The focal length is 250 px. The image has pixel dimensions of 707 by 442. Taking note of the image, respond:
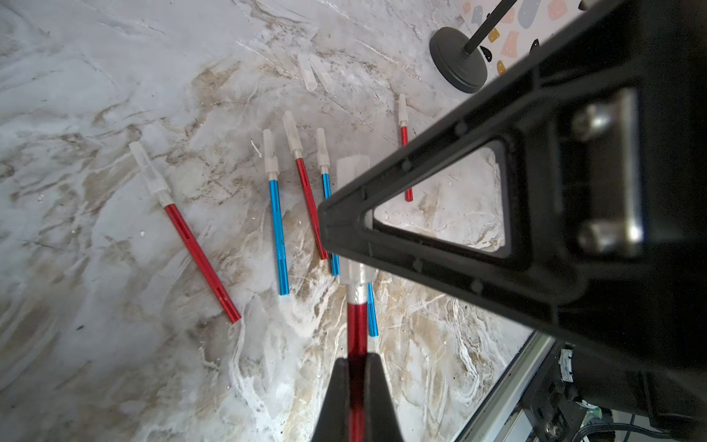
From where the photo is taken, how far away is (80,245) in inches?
6.40

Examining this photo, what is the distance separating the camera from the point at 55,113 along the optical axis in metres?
0.178

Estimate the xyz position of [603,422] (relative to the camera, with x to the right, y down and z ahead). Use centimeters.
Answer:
(31.2, 22.1, 30.4)

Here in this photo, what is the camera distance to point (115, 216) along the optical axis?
0.573ft

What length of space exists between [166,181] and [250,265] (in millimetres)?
89

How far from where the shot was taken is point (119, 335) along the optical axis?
15.8cm

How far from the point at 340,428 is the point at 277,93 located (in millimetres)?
277

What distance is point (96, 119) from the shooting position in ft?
0.613

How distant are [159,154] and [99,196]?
0.048 meters

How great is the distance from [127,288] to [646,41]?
24.4cm

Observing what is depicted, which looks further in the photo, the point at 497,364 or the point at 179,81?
the point at 497,364

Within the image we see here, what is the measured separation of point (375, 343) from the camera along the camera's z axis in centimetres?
22.6

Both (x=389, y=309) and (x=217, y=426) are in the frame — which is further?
(x=389, y=309)

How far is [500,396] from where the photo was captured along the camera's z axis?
265mm

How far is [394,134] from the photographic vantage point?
1.034 ft

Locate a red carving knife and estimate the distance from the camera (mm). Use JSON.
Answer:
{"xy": [357, 332], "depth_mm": 89}

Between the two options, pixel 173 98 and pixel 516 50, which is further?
pixel 516 50

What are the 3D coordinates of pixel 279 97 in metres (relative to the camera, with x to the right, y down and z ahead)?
(-0.073, -0.129, 0.260)
